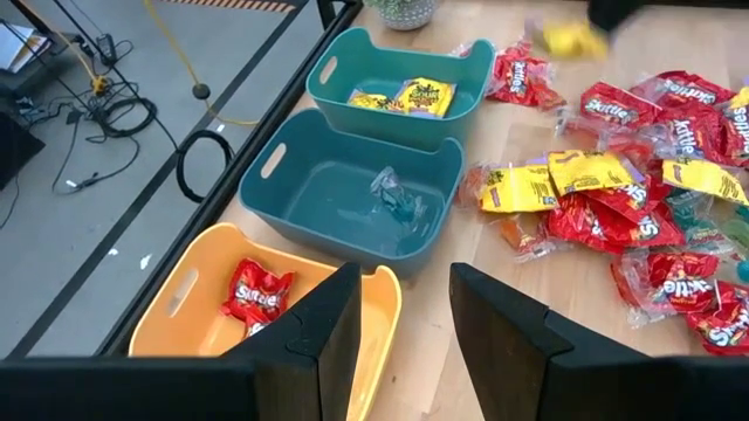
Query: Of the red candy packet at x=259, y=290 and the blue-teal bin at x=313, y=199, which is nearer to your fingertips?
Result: the red candy packet
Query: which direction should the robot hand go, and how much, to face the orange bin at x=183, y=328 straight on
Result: left: 19.1 cm, down: 16.3 cm
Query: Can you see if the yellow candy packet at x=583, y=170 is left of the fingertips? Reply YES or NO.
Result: NO
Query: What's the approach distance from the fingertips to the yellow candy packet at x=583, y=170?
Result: 28.5 cm
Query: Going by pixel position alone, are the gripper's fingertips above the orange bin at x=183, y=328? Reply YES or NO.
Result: YES
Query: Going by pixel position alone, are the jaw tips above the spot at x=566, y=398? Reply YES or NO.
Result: YES
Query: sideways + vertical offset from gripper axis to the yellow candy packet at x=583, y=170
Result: right: 20.1 cm, down: 3.5 cm
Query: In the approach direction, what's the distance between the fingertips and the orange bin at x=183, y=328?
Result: 19.4 cm
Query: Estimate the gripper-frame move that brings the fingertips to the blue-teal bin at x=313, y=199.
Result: left: 8.8 cm, down: 8.2 cm, forward: 33.1 cm
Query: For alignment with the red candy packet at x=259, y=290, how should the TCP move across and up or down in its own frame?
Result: left: 12.8 cm, down: 14.3 cm
